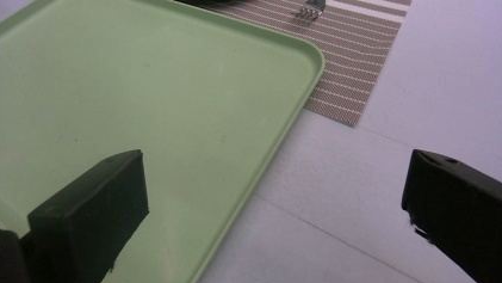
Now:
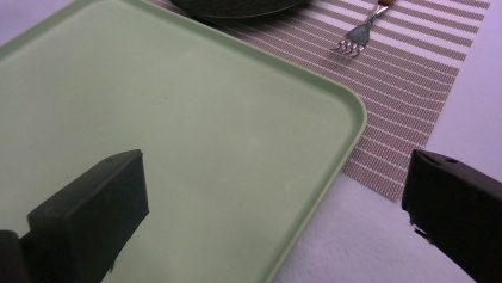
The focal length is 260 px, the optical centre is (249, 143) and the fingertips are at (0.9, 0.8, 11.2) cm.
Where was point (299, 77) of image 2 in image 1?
[266, 38]
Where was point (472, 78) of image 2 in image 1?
[413, 29]
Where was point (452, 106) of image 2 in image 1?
[396, 51]
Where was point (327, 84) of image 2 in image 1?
[290, 40]
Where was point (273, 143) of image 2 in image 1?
[246, 92]
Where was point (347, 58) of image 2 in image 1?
[307, 22]
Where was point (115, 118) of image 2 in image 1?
[102, 87]
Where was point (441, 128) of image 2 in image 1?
[388, 68]
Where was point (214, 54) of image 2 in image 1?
[188, 27]
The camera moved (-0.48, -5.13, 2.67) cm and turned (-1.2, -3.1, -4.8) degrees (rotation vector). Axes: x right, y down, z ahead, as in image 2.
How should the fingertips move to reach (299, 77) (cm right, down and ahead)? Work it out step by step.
In image 1: (266, 38)
Lens distortion: small
With the camera's turn undone = (266, 38) rotated by (1.2, 3.1, 4.8) degrees = (289, 33)
Shift in y = 33 - 77 = -44 px
Pixels from centre = 33 - 143 = -110 px
Depth = (focal length × move down - pixels from centre × move ahead) / shift = (260 × (-5.13) - (-110) × 2.67) / (-44) = (-1333.8 - (-293.7)) / (-44) = -1040.1 / (-44) = 23.6 cm
Right of the camera = (x - centre x) × depth / focal length = (299 - 249) × 23.6 / 260 = 4.5 cm
Down from the camera = (y - centre y) × depth / focal length = (77 - 143) × 23.6 / 260 = -6.0 cm
From the fingertips = (right, down, depth) - fingertips = (4.5, -6.0, 23.6) - (0.9, 0.8, 11.2) = (3.6, -6.8, 12.4) cm
Between the fingers? no
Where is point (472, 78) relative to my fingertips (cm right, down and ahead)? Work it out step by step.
In image 1: (413, 29)
Lens distortion: small
With the camera's turn undone = (413, 29) rotated by (1.2, 3.1, 4.8) degrees = (445, 33)
Shift in y = 33 - 78 = -45 px
Pixels from centre = 33 - 143 = -110 px
Depth = (focal length × move down - pixels from centre × move ahead) / shift = (260 × (-5.13) - (-110) × 2.67) / (-45) = (-1333.8 - (-293.7)) / (-45) = -1040.1 / (-45) = 23.1 cm
Right of the camera ≈ 20.1 cm
Down from the camera ≈ -5.9 cm
From the fingertips = (right, down, depth) - fingertips = (20.1, -5.9, 23.1) - (0.9, 0.8, 11.2) = (19.2, -6.7, 11.9) cm
Between the fingers? no
